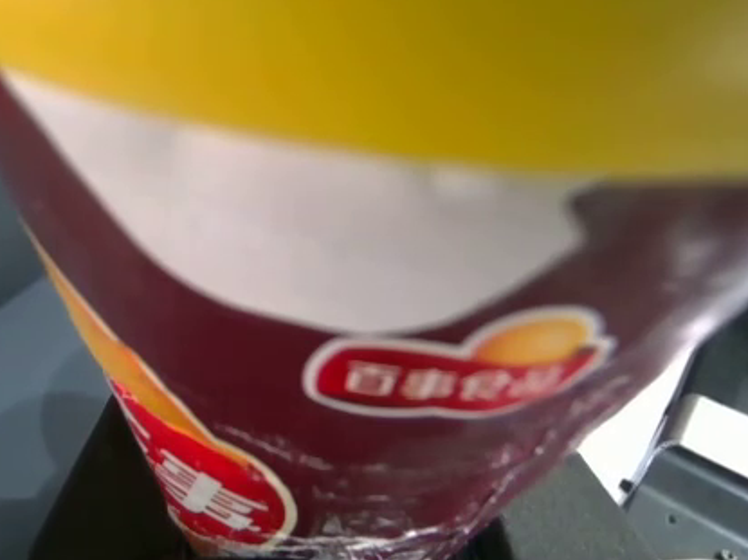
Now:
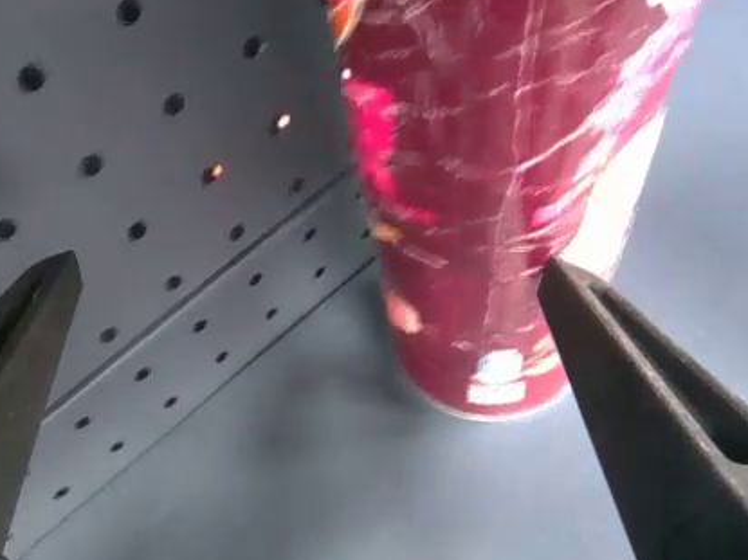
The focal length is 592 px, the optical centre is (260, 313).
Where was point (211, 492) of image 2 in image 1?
out of view
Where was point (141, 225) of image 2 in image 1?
out of view
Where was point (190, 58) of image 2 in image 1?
out of view
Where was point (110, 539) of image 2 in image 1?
out of view
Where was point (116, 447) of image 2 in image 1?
out of view
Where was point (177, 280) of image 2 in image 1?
out of view
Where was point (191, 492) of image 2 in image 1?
out of view
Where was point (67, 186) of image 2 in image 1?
out of view
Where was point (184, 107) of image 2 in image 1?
out of view
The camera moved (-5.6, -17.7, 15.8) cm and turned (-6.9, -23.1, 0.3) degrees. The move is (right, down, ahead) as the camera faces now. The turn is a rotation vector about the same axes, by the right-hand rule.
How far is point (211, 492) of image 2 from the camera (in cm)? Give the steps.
Same point in image 1: out of view, so can't triangulate
Depth ≈ 20.8 cm
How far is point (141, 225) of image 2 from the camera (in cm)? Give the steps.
Same point in image 1: out of view, so can't triangulate
Depth ≈ 16.0 cm
